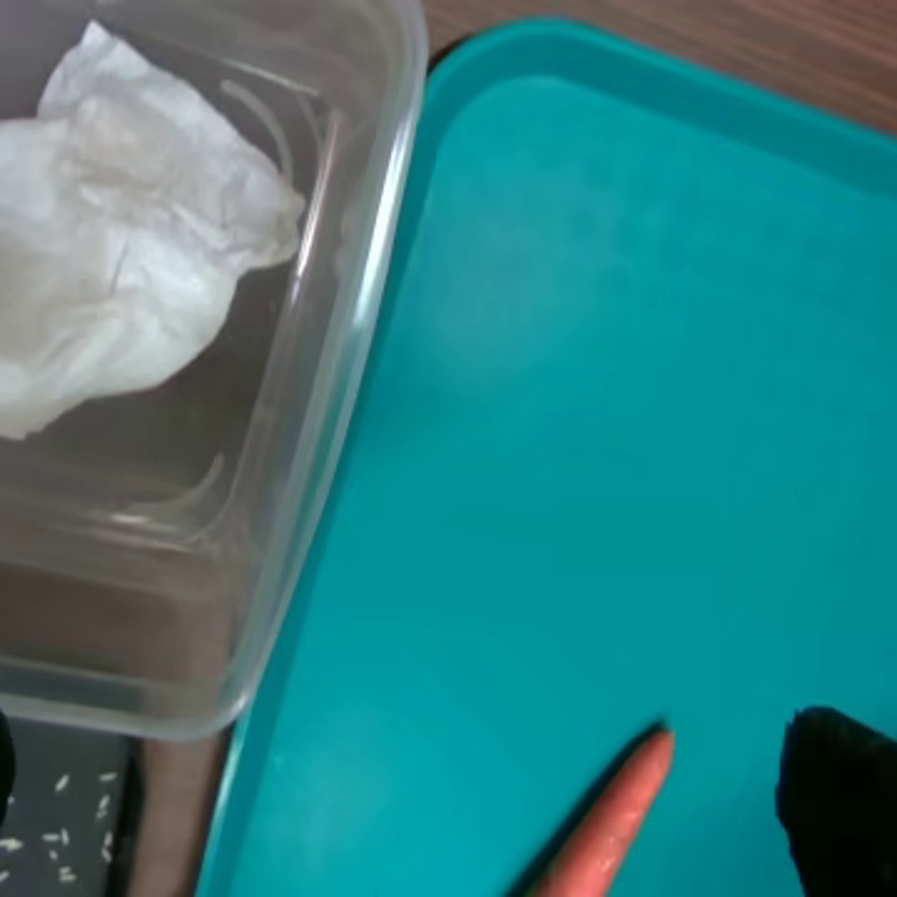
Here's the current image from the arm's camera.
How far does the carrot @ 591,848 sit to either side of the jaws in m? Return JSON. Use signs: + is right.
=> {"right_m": 0.079}
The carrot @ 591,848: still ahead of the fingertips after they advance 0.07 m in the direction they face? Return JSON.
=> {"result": true}
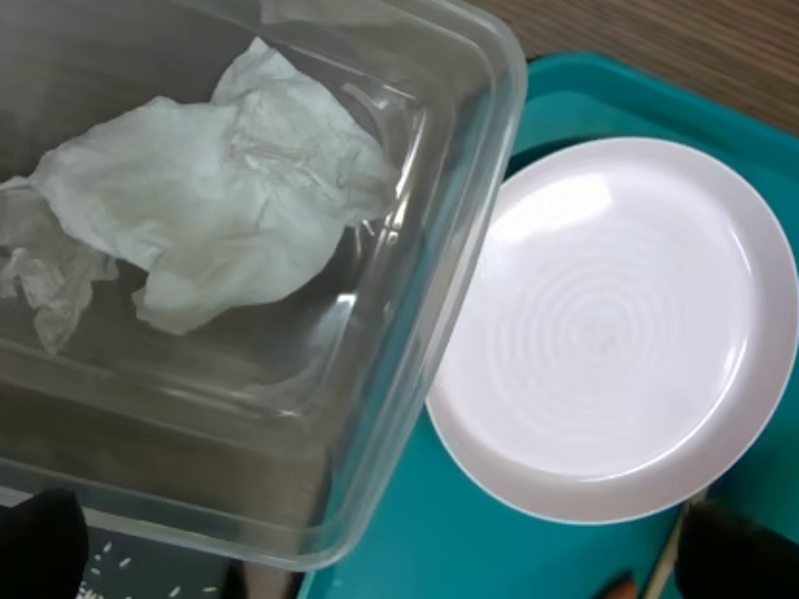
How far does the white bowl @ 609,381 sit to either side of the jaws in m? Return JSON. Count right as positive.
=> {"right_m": 0.113}
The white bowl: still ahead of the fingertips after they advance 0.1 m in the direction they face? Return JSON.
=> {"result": true}
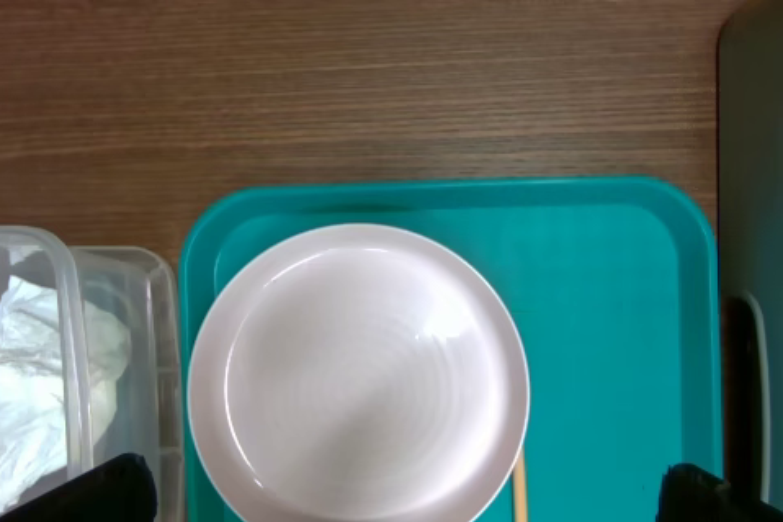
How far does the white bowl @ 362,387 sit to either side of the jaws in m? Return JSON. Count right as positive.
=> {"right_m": -0.027}
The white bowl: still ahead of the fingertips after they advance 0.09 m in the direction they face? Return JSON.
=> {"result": true}
